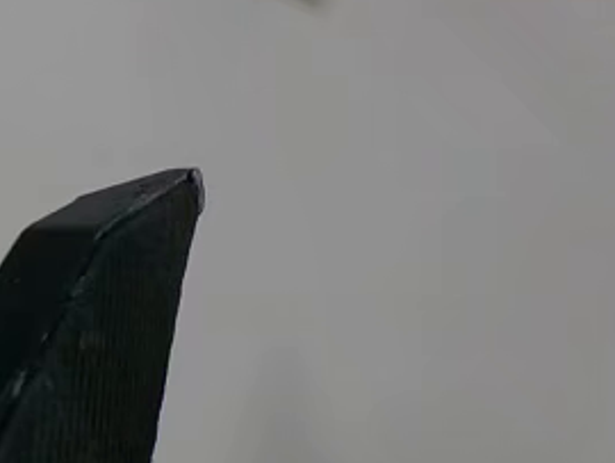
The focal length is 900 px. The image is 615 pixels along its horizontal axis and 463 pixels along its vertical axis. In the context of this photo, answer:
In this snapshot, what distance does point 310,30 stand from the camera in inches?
9.80

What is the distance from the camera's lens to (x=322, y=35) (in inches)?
9.77

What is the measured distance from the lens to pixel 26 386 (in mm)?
65

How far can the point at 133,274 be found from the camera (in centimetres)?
8.4
